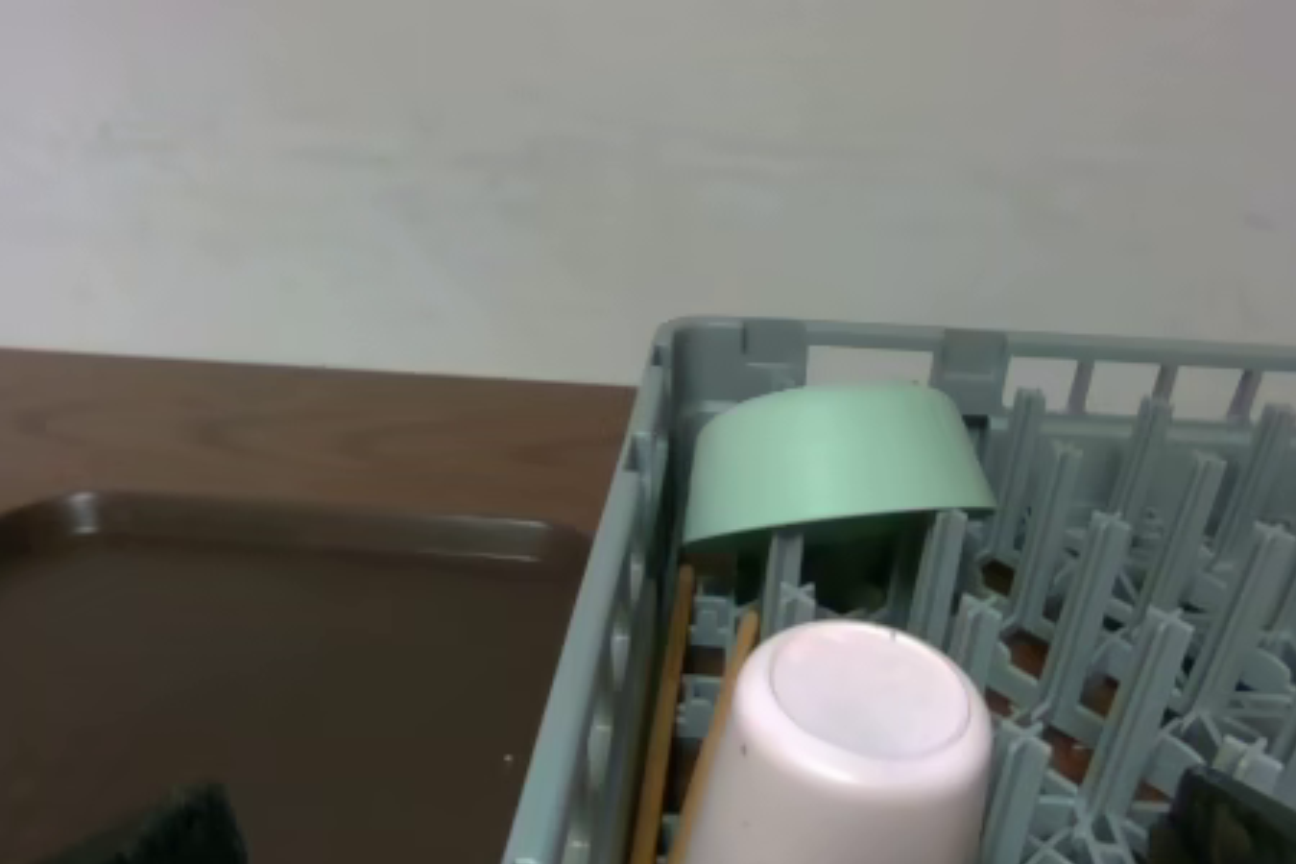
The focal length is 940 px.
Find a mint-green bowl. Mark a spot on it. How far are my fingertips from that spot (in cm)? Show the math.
Where the fingertips would meet: pixel (680, 857), depth ≈ 9.5 cm
Mint-green bowl: pixel (822, 456), depth ≈ 30.9 cm
Forward = object depth − fingertip depth = 30.9 − 9.5 = 21.4 cm
Right of the fingertips ≈ 4.6 cm
Down from the fingertips ≈ -5.4 cm
Distance = √(forward² + right² + down²) = √(21.4² + 4.6² + (-5.4)²) = 22.5 cm
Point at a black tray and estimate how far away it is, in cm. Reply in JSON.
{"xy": [136, 646], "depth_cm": 37.8}
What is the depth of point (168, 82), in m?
0.559
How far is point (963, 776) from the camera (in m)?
0.195
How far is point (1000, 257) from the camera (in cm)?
55.9
